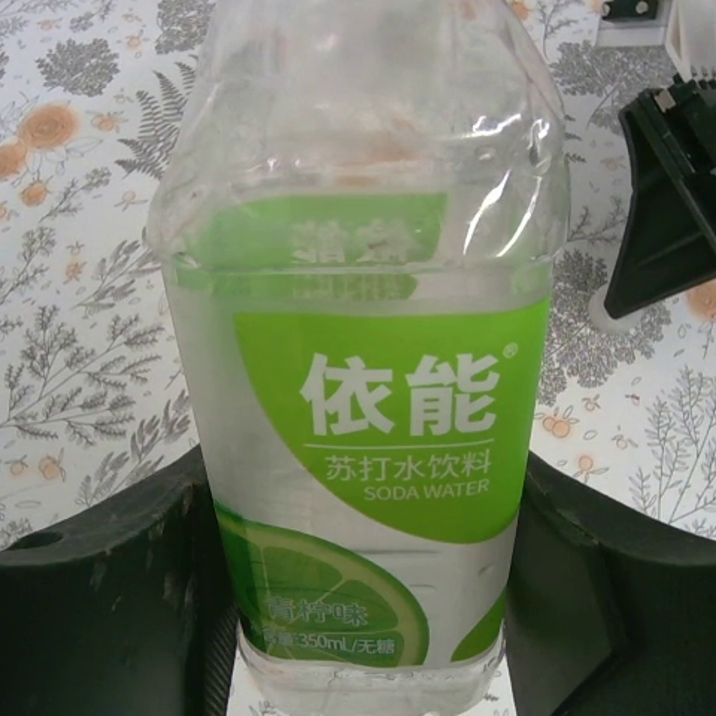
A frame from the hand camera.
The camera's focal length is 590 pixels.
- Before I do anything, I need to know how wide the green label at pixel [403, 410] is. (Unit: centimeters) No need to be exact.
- 4 cm
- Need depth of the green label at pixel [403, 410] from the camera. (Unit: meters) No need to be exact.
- 0.08 m
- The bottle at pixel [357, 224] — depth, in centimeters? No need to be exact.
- 7 cm
